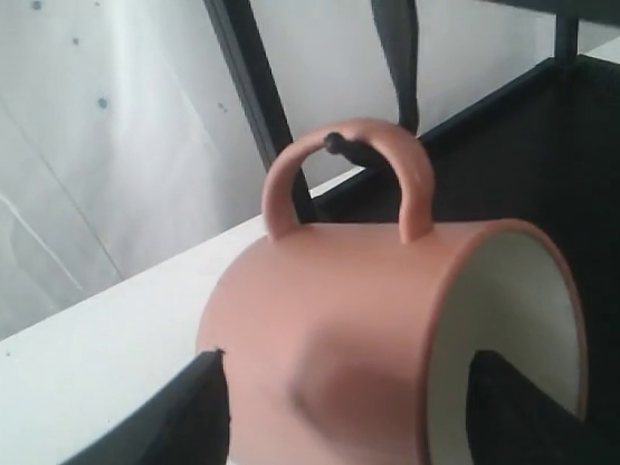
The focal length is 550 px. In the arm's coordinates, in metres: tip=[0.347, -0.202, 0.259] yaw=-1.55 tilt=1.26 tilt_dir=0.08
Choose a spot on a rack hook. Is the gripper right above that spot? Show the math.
Rack hook: at (337, 142)
Where the gripper would land: (348, 392)
Offset right in the picture: about 0.004 m
Offset up in the picture: about 0.042 m
Picture right, in the arm's axes = (cos(yaw), sin(yaw)) = (cos(-1.55), sin(-1.55)) = (0.021, -1.000)
Picture up, in the arm's axes = (-sin(yaw), cos(yaw)) = (1.000, 0.021)
Move = offset right * picture right + offset up * picture up = 0.004 * (0.021, -1.000) + 0.042 * (1.000, 0.021) = (0.042, -0.003) m
New position = tip + move = (0.347, -0.202) + (0.042, -0.003) = (0.389, -0.205) m
Length of the move = sqrt(0.042^2 + (-0.003)^2) = 0.042 m
Lined up (within 0.02 m)? 0.042 >= 0.02, so no
